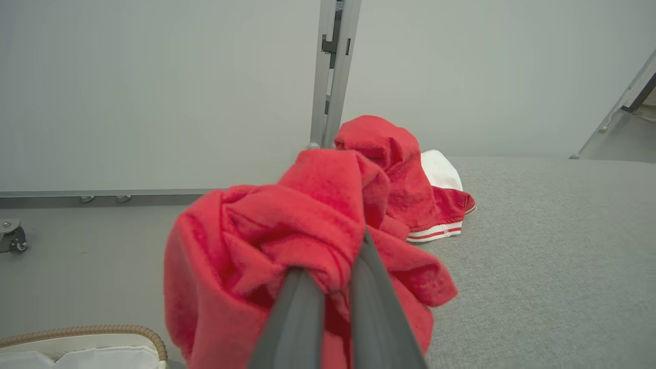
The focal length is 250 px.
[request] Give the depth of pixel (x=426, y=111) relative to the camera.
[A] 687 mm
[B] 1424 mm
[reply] A
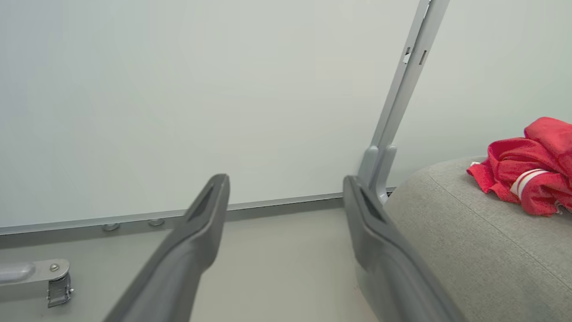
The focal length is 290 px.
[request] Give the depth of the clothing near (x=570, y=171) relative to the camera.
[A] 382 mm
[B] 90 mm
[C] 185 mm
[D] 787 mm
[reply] A
